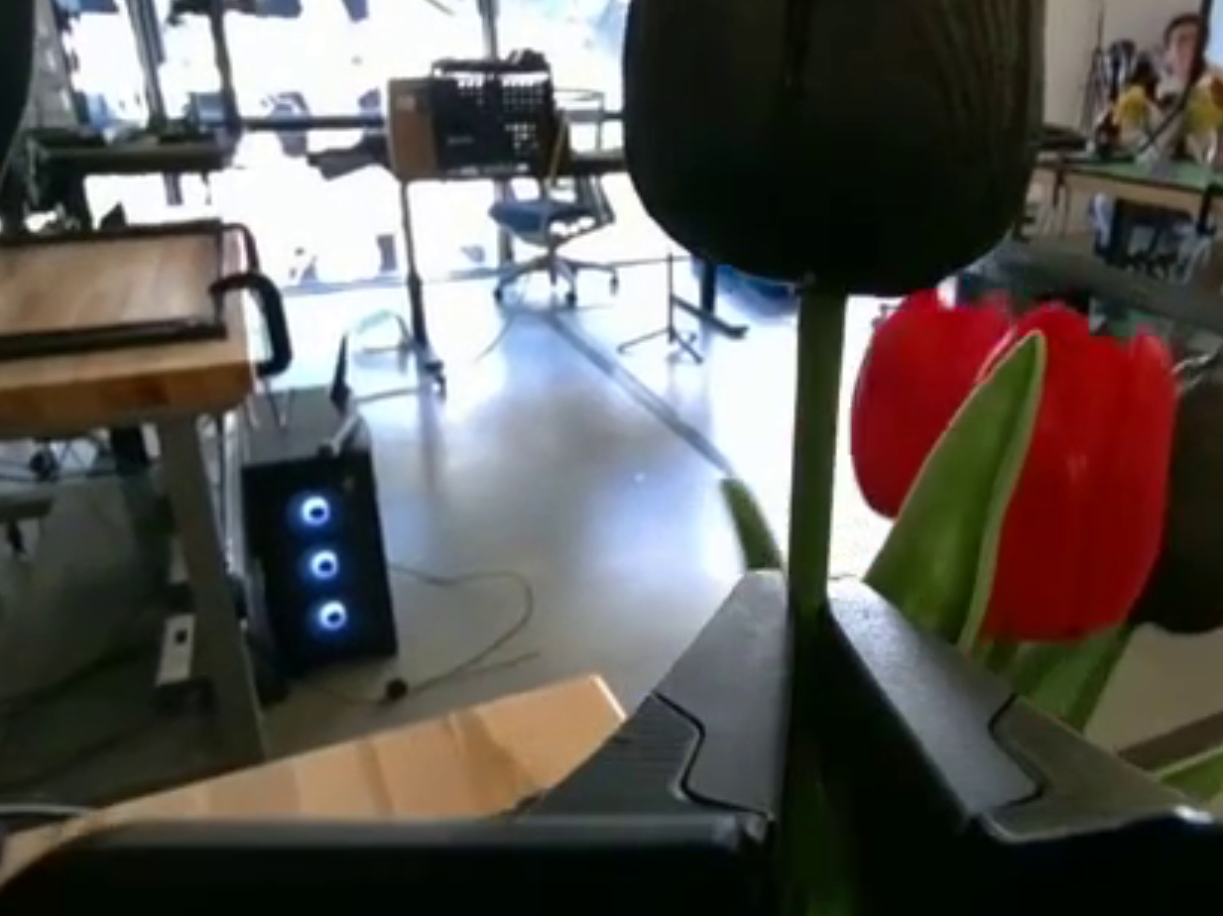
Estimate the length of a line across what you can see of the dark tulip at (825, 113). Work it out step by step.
Real size ≈ 3.4 cm
Edge pixels: (623, 113), (1031, 113)
Size in pixels = 1031 − 623 = 408 px
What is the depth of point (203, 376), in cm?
120.0
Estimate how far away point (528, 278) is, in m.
4.69
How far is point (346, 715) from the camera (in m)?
1.82
